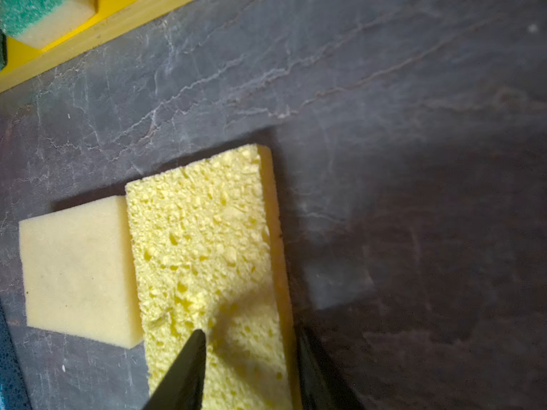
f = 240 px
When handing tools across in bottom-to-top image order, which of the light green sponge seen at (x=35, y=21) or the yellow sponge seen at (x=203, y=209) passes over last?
the light green sponge

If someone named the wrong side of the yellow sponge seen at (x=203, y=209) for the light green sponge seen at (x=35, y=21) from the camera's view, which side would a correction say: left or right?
left

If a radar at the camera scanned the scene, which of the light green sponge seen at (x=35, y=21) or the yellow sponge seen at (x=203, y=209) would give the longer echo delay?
the light green sponge

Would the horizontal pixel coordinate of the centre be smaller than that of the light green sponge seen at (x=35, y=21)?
no

